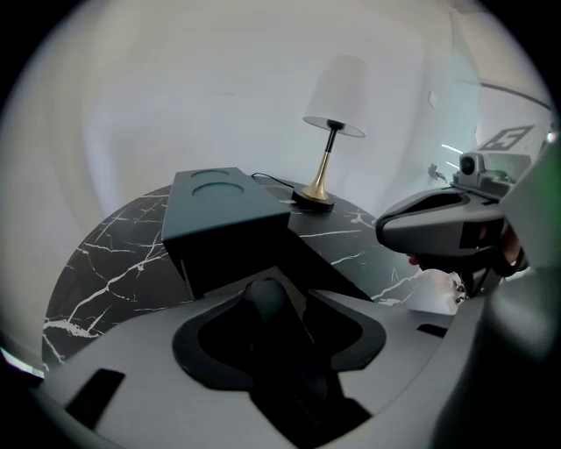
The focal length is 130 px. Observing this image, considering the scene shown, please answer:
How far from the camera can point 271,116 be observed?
1.259 feet

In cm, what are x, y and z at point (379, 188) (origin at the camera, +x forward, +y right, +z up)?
(61.3, 54.6, 19.9)

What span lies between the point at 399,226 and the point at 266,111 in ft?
1.67

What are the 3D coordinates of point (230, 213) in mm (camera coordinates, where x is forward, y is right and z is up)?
(148, -58, 14)

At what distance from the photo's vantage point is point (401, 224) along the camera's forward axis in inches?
2.90

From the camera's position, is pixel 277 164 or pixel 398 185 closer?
pixel 277 164

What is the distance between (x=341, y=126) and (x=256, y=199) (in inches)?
10.28

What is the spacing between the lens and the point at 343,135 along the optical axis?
1.483 ft

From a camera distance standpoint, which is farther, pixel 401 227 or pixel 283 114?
pixel 283 114

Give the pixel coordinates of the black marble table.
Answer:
[105,263]

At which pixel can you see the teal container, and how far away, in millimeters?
[224, 215], 144 millimeters

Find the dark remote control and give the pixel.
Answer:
(267, 306)

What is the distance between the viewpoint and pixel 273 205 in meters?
0.18

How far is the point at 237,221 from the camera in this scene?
0.455ft

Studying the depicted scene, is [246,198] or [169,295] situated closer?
[169,295]

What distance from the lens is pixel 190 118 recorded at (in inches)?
12.89

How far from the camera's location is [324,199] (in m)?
0.36

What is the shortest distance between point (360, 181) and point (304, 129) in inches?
14.63

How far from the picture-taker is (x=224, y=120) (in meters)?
0.36

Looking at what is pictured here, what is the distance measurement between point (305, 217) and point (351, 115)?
246mm
